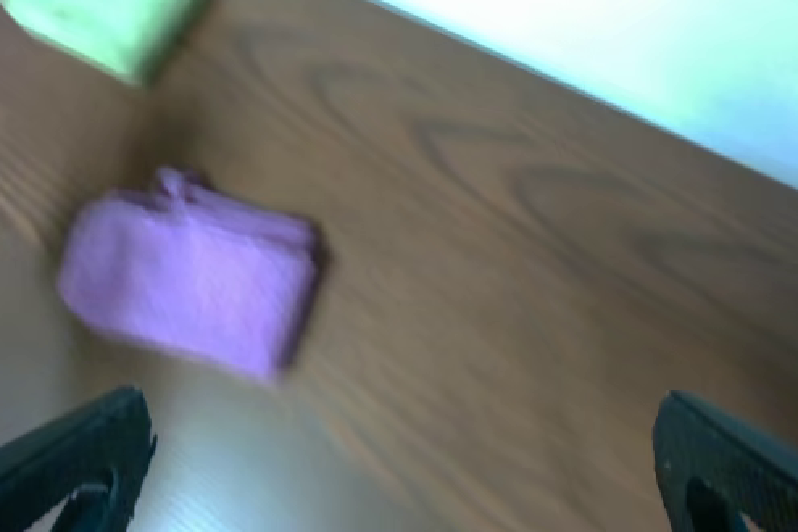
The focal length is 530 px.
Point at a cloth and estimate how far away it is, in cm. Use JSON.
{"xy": [191, 273], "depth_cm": 36.7}
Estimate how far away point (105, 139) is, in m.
0.451
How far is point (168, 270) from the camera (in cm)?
36.8
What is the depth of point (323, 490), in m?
0.343
